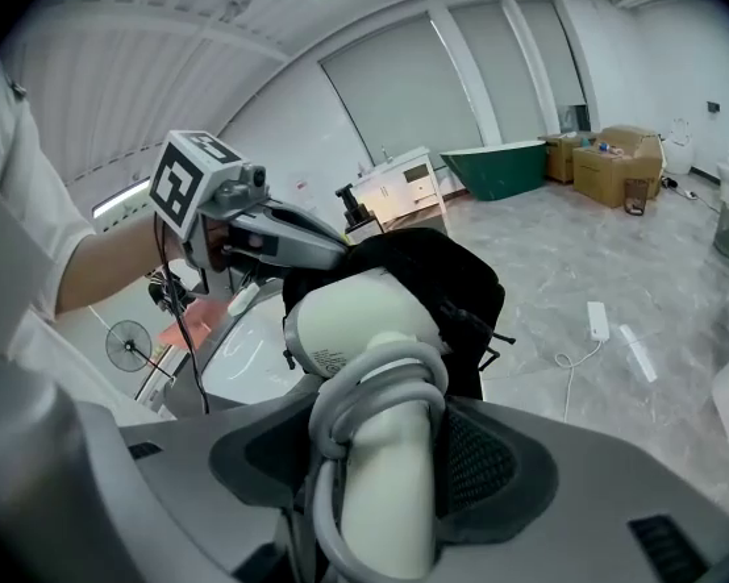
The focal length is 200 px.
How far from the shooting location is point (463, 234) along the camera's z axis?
5.661ft

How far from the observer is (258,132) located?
97.40 inches

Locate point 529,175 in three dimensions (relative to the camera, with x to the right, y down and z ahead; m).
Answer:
(1.822, -1.328, 1.643)

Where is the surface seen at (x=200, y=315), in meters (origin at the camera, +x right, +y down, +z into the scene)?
(-1.090, 0.148, 1.129)

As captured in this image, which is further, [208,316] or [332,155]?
[332,155]

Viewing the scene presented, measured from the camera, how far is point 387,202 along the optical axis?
7.848 ft

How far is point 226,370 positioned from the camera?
456 millimetres

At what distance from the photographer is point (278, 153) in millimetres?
2658

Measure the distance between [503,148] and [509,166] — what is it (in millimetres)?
227

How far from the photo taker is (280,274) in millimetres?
200

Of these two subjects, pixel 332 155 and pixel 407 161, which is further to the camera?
pixel 332 155

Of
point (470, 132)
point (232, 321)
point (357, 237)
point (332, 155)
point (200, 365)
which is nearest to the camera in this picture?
point (357, 237)

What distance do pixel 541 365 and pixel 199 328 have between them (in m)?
1.948

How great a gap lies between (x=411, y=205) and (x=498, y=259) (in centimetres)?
143.3

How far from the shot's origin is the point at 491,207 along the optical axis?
6.139 ft

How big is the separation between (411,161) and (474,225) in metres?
1.047

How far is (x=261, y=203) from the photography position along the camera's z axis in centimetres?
18.6
